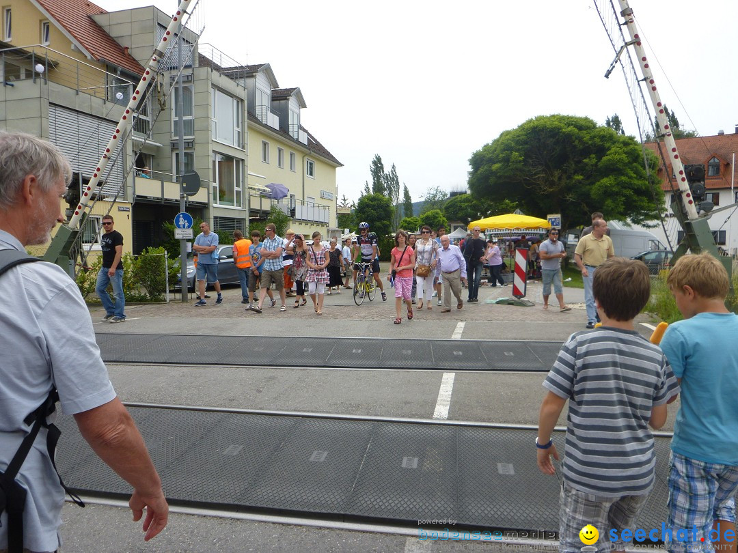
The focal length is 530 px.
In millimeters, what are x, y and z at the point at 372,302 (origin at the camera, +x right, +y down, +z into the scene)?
(100, 700, 14180)

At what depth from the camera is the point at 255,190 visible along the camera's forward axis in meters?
31.8

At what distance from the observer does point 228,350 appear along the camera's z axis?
7.66 m

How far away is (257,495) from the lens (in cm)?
343

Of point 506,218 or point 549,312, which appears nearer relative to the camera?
point 549,312

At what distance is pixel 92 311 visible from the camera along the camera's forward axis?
11992 mm

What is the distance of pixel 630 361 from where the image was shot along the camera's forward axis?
213 cm

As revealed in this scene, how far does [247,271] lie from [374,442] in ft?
33.6

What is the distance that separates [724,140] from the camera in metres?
55.2

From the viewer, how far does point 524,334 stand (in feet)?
29.1

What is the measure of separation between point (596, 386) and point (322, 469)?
88.5 inches

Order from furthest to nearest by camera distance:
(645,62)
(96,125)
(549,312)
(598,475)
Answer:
(96,125)
(549,312)
(645,62)
(598,475)

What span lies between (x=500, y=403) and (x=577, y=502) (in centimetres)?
313

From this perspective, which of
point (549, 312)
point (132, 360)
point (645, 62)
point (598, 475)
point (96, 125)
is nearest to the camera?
point (598, 475)

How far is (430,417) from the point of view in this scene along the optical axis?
4.87 metres

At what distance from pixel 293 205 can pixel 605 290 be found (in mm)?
36645

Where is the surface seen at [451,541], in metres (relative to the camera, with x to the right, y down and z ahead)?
(0.46, 1.48, 2.98)

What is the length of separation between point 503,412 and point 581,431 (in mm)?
2905

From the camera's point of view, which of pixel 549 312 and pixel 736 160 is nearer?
pixel 549 312

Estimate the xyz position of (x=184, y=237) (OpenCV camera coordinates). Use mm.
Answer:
(-4800, -1006, 13898)

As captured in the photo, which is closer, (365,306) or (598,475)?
(598,475)

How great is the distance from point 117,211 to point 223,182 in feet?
29.1

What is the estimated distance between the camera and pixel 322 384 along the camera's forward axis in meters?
6.00
